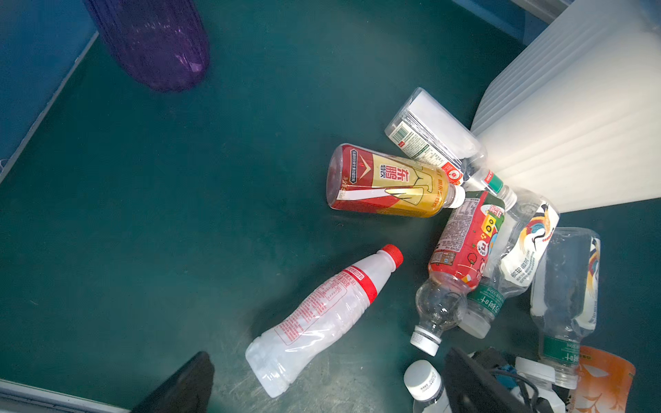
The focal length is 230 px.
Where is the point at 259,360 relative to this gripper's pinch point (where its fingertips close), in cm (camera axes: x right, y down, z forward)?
(-6.2, 7.0, 12.1)

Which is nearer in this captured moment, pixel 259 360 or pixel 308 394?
pixel 259 360

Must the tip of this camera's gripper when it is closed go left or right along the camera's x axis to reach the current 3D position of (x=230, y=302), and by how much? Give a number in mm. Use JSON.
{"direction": "left", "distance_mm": 109}

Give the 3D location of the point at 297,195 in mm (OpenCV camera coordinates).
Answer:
(-38, -30, 302)

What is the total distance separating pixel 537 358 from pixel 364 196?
0.37m

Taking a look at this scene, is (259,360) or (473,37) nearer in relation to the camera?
(259,360)

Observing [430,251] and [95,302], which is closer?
[95,302]

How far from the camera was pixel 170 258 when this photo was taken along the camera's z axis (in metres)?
0.26

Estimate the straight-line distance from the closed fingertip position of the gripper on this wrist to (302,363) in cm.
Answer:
15.7

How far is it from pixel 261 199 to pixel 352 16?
0.31m

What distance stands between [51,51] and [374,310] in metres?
0.47

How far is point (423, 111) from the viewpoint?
0.30 meters

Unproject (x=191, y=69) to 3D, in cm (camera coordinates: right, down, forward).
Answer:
(-15.9, -16.6, 27.2)

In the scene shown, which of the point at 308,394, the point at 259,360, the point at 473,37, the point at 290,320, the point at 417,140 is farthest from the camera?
the point at 473,37

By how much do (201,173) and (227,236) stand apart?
0.256 feet

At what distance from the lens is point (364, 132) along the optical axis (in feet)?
1.11

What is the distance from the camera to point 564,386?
0.31 m

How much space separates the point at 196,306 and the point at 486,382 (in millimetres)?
272

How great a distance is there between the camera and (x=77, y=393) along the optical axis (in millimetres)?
223

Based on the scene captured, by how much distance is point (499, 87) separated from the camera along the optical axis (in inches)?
13.55

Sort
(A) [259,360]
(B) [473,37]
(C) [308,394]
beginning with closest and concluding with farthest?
(A) [259,360] < (C) [308,394] < (B) [473,37]

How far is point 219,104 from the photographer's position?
0.977 ft

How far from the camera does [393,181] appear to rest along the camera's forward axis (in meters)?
0.27

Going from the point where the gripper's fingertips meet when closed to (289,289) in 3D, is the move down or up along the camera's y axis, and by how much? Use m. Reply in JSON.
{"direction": "down", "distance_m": 0.027}

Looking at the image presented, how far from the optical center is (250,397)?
25.6 centimetres

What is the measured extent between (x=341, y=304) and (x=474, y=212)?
20.4cm

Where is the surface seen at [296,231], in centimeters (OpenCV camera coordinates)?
(-3.9, 1.3, 29.4)
